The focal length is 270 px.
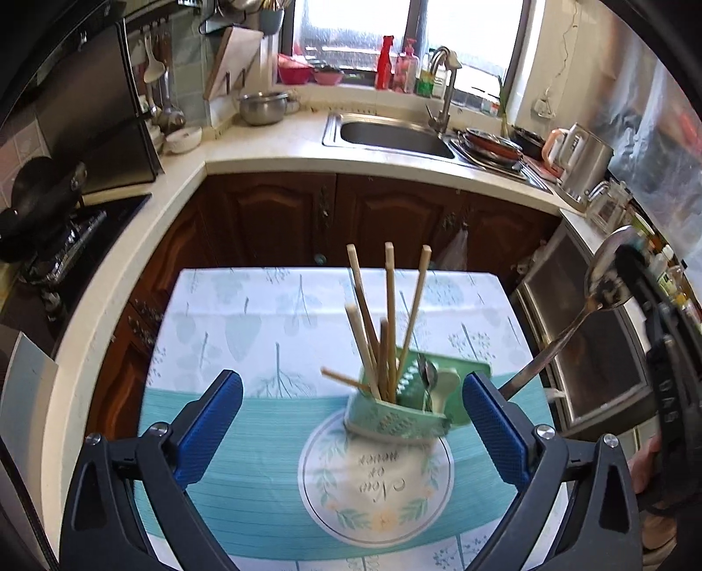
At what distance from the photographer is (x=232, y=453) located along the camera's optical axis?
27.8cm

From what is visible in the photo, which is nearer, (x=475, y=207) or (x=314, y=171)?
(x=314, y=171)

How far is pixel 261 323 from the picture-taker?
1.319 feet

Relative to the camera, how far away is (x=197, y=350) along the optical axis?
0.36 m

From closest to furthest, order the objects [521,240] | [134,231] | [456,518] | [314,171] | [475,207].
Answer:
[456,518] < [134,231] < [314,171] < [475,207] < [521,240]

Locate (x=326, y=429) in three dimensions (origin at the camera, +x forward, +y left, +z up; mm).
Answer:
(316, 30, -165)

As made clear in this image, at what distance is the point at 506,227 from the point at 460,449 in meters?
0.69

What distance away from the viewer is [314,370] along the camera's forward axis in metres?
0.37

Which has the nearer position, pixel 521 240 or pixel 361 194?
pixel 361 194

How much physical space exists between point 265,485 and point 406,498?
17.4cm

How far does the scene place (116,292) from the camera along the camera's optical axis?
0.983 ft

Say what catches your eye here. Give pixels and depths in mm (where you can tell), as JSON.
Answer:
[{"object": "sink", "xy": [395, 136], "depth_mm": 810}, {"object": "wok", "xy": [40, 193]}, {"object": "green perforated utensil holder", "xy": [397, 415], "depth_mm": 225}, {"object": "metal spoon", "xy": [608, 277]}, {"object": "leaf-print tablecloth", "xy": [246, 334], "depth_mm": 387}, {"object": "steel appliance", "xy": [579, 352], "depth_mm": 561}]

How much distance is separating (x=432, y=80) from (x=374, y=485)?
128.0 cm

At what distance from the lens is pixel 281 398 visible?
33.4 centimetres

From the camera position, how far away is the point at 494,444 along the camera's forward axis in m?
0.08

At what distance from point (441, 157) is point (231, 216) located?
0.62 m

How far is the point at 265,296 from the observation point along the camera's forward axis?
1.423 ft

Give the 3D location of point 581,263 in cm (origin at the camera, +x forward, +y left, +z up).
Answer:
(57.2, -67.9, 10.4)
